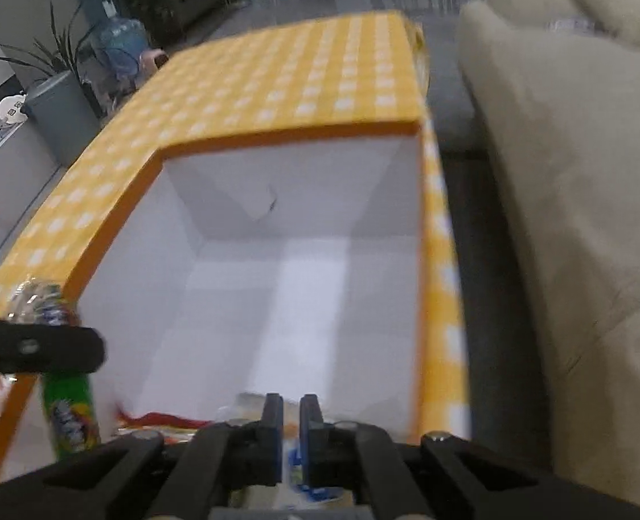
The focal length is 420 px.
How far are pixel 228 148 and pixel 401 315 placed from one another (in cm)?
17.9

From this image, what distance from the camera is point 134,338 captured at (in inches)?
11.47

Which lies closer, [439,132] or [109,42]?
[439,132]

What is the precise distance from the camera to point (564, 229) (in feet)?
1.491

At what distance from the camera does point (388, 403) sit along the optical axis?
10.12 inches

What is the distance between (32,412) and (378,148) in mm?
278

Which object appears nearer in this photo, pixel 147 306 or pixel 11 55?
pixel 147 306

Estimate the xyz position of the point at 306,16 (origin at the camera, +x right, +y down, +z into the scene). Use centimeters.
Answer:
(-6.8, -167.8, 259.6)

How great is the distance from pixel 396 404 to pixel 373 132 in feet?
0.591

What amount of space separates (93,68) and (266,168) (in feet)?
8.686

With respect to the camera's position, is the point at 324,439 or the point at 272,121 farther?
the point at 272,121

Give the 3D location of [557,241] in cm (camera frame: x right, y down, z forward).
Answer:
(29.3, -2.9, 47.0)

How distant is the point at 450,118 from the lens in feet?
4.240

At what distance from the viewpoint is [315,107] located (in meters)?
0.562

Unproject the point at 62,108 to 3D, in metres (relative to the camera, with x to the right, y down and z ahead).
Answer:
(-1.072, -0.677, 1.505)

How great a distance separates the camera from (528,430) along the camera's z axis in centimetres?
60.7

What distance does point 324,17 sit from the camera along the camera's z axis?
2499 mm

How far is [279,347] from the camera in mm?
304

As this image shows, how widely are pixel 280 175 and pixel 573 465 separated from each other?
1.326ft

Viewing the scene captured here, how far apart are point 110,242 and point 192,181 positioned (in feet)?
0.317

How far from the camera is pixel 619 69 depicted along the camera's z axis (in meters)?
0.537

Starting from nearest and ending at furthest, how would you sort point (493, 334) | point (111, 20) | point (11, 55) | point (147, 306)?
1. point (147, 306)
2. point (493, 334)
3. point (11, 55)
4. point (111, 20)

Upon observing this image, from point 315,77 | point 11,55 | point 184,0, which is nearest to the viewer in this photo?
point 315,77
